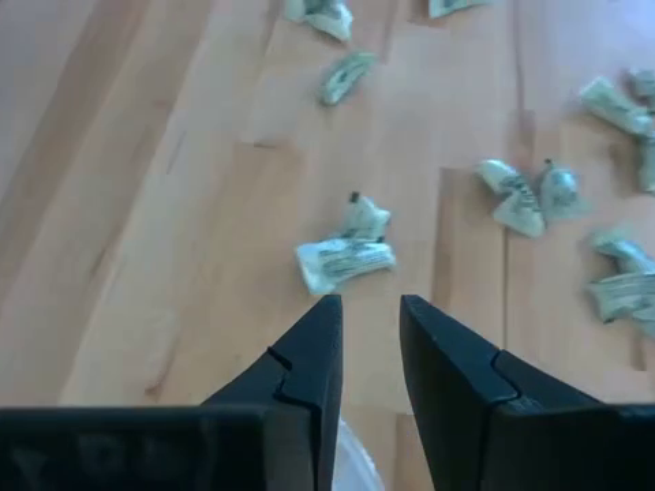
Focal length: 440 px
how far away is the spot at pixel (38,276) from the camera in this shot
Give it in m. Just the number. 0.236
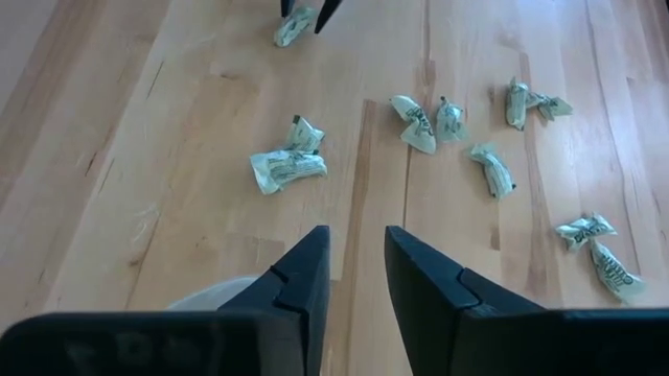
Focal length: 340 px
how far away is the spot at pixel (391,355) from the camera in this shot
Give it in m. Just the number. 0.234
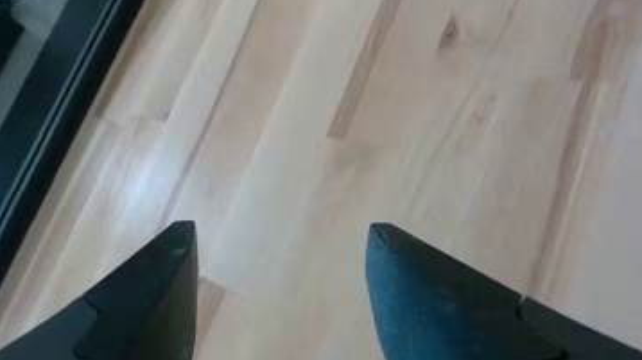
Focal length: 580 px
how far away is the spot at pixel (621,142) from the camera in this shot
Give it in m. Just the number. 0.249
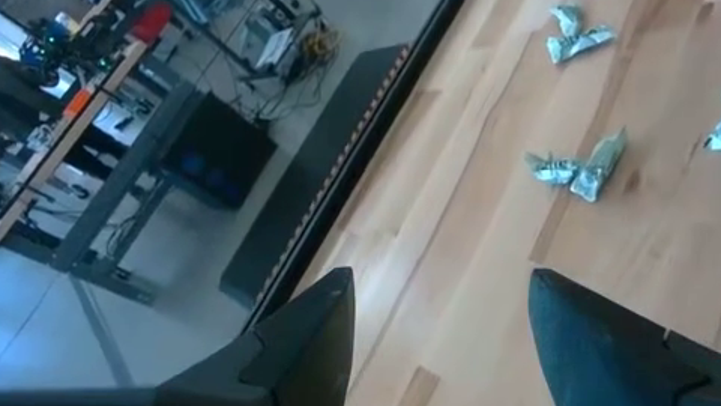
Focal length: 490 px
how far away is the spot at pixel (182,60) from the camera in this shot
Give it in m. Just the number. 3.808
